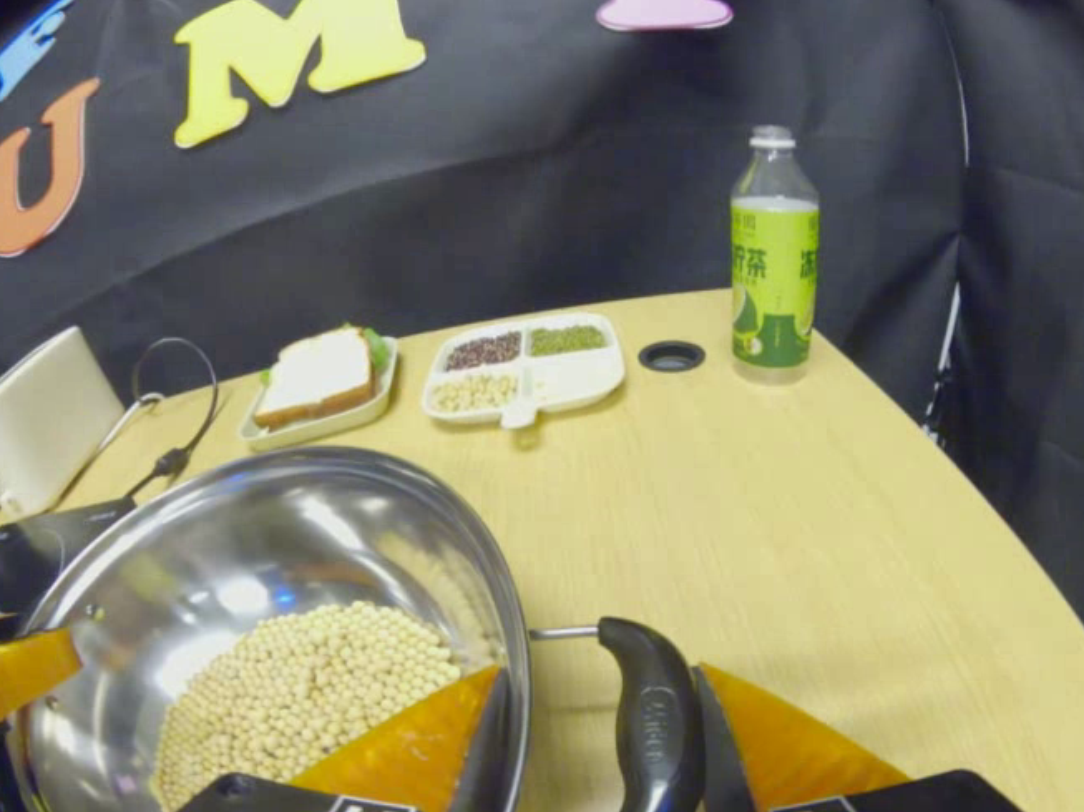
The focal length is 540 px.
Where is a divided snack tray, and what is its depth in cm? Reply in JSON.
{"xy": [561, 382], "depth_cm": 39.8}
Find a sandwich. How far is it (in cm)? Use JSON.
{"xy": [326, 374], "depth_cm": 42.3}
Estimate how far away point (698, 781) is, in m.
0.097
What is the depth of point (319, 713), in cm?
18.0
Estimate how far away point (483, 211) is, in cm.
58.4
